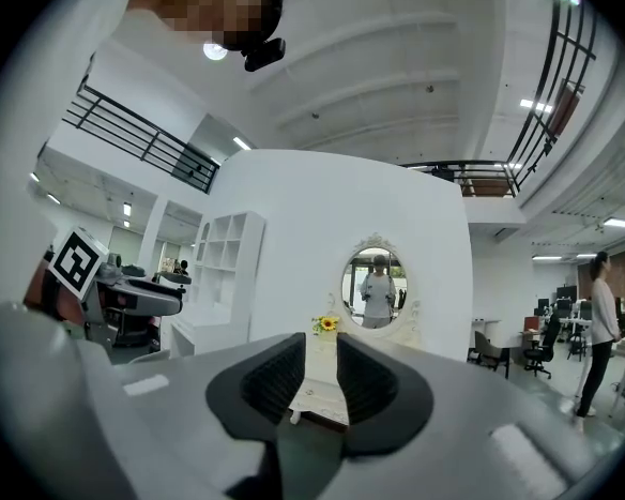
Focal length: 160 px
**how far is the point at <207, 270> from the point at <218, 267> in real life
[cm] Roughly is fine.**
roughly 24 centimetres

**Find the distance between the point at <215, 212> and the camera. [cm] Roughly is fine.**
roughly 257 centimetres

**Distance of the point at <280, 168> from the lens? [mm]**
roughly 1937 millimetres

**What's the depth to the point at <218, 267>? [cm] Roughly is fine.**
roughly 171 centimetres

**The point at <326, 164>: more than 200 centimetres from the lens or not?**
no

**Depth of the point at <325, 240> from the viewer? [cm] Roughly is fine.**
roughly 132 centimetres

